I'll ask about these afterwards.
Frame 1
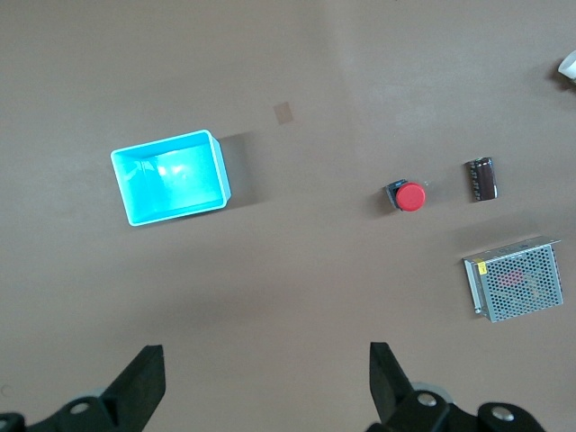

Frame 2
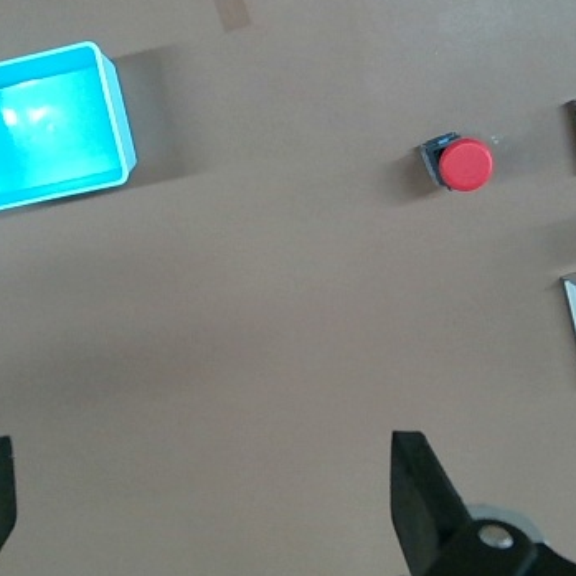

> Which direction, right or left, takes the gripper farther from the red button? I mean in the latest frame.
Left.
